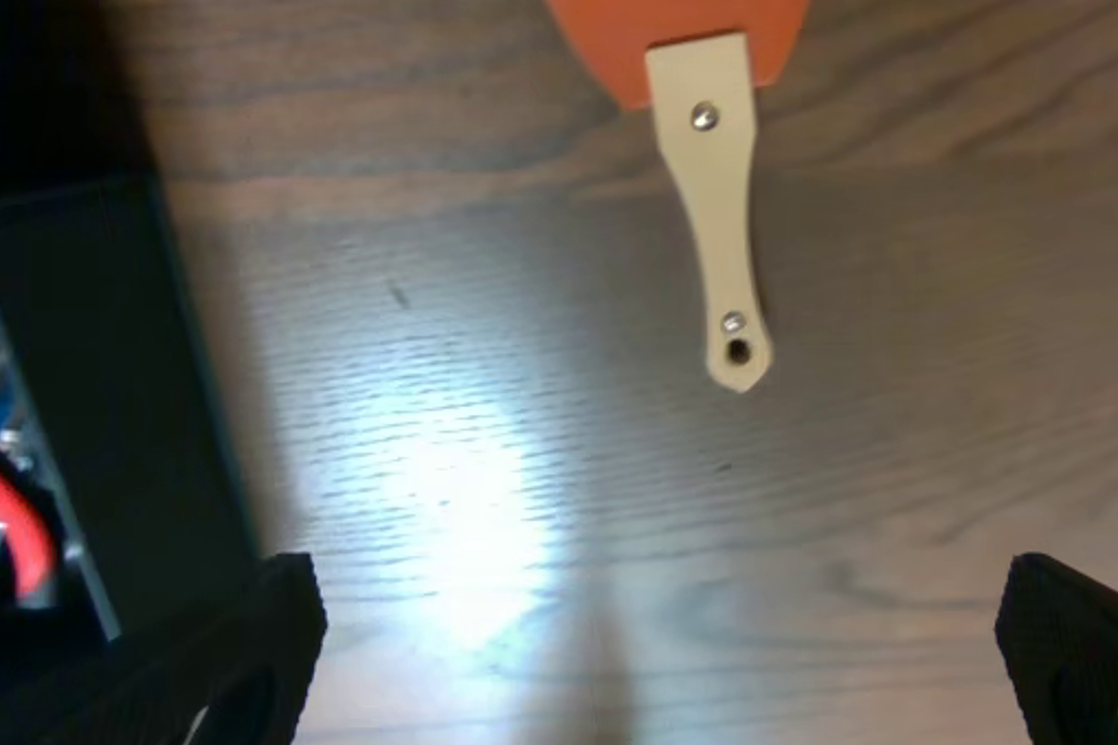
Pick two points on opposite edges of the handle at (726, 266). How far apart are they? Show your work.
Physical size: about 12.6 cm
Endpoints: (694, 41), (744, 389)
Apparent size = sqrt((744 - 694)^2 + (389 - 41)^2) = 352 px
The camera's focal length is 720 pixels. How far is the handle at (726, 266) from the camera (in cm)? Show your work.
Distance = focal length * physical size / apparent size = 720 * 12.6 / 352 = 25.8 cm
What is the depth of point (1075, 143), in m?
0.274
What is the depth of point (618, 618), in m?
0.332
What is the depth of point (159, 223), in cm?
24.5
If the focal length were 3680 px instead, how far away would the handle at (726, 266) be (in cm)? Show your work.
Distance = focal length * physical size / apparent size = 3680 * 12.6 / 352 = 131.7 cm
